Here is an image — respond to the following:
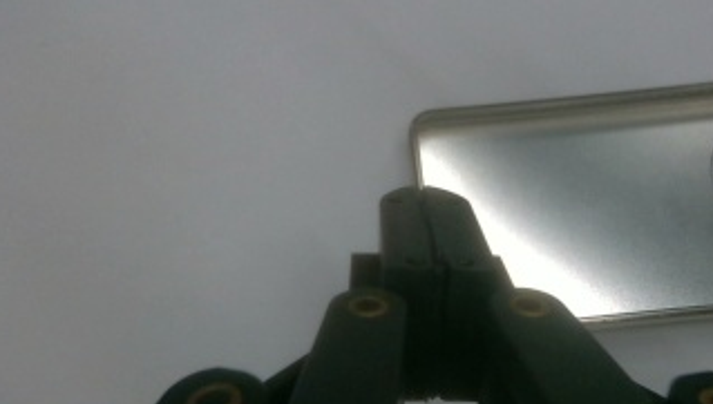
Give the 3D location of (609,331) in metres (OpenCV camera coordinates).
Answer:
(0.077, 0.039, 0.145)

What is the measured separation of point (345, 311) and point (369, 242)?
0.306ft

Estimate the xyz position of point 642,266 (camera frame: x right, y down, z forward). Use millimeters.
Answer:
(91, 21, 151)

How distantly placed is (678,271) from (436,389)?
4.52 inches

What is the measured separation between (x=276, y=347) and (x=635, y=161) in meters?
0.136

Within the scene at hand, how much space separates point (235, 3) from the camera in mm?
206

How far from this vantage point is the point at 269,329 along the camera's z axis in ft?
0.509

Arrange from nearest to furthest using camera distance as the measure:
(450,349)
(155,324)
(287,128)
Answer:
(450,349)
(155,324)
(287,128)

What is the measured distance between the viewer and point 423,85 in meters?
0.184

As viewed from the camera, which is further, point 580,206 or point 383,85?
point 383,85

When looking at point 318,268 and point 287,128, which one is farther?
point 287,128

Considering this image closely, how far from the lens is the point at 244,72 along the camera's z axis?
0.631ft

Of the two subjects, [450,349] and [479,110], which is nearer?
[450,349]

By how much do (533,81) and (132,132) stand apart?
153 millimetres

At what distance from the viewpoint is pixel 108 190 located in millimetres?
178

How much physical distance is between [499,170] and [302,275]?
76mm

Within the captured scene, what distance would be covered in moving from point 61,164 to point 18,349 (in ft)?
0.216

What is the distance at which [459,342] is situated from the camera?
0.078 metres

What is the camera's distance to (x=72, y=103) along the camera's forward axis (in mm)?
193

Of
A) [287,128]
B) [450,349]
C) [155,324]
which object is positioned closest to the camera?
[450,349]

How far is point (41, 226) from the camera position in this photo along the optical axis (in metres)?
0.174

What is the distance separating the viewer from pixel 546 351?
6.2cm

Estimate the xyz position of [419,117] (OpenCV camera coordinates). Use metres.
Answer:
(0.023, -0.031, 0.178)
